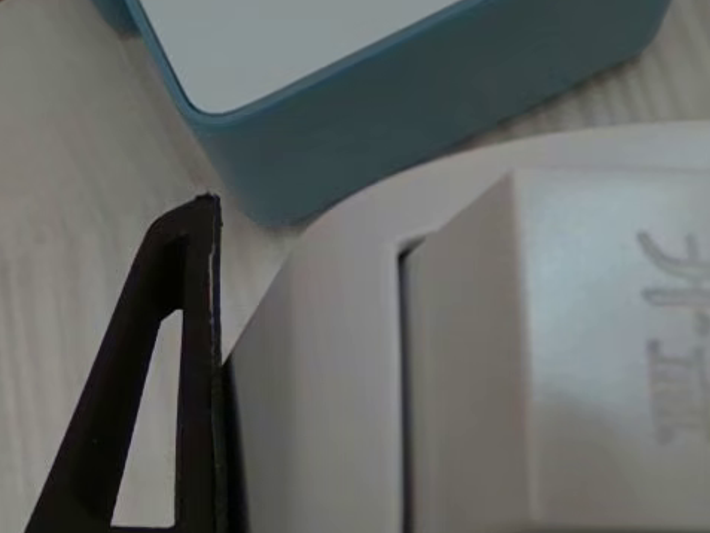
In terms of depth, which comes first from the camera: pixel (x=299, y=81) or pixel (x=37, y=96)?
pixel (x=299, y=81)

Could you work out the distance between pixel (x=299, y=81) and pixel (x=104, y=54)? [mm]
about 159 mm

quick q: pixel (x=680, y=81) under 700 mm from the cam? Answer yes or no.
yes

